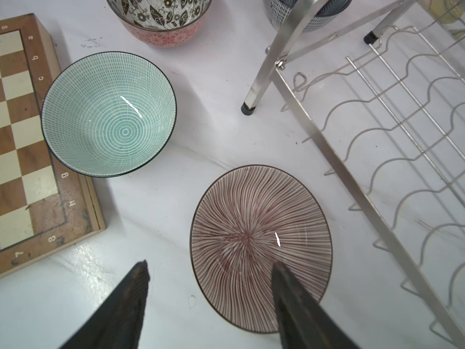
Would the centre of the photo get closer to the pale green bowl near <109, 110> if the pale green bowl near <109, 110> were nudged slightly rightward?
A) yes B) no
A) yes

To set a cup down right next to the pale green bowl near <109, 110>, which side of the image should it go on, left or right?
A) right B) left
B) left

